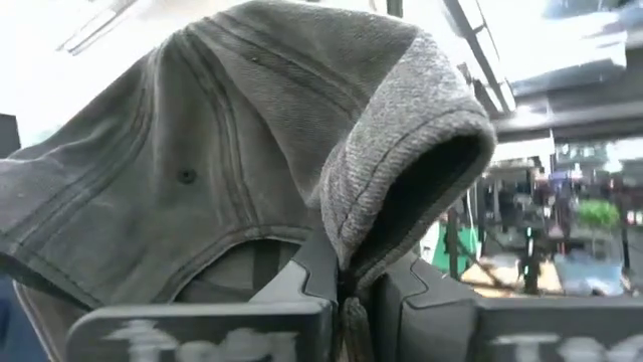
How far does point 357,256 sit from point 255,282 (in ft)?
0.280

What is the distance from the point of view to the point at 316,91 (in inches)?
5.09

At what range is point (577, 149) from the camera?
3911mm

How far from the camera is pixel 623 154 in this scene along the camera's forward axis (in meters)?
3.731

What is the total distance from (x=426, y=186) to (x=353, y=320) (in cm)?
3.7

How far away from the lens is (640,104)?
3589 mm

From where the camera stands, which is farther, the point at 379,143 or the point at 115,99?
the point at 115,99

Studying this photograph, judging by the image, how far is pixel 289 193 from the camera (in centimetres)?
15.0

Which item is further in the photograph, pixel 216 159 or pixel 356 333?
pixel 216 159

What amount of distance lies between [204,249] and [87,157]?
0.224 feet

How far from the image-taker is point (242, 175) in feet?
0.489

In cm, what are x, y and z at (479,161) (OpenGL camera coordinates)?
(3.5, 0.4, -7.0)

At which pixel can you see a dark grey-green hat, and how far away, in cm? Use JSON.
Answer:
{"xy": [232, 142], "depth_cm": 14.9}

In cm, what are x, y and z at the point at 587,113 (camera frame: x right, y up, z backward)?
(318.5, 77.4, -383.7)

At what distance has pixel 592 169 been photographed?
3.825 metres

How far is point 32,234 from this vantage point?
13.0 centimetres

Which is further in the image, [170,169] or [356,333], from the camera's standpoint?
[170,169]

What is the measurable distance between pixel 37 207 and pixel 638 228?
5.180 meters
